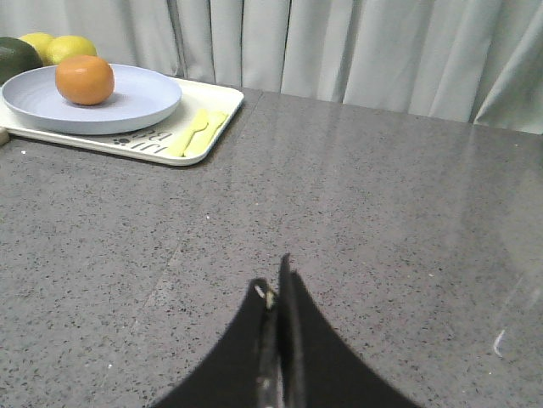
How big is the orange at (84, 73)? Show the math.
Real size: about 6.4 cm
Endpoints: (84, 55), (84, 104)
Size in the image = 104 - 55 = 49 px
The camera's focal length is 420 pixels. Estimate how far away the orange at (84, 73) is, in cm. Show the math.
Distance = focal length * real size / size in the image = 420 * 6.4 / 49 = 54.9 cm
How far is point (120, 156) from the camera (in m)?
0.491
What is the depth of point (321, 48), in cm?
70.3
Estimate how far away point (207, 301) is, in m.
0.321
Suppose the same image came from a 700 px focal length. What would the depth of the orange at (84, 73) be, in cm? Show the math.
Distance = focal length * real size / size in the image = 700 * 6.4 / 49 = 91.4 cm
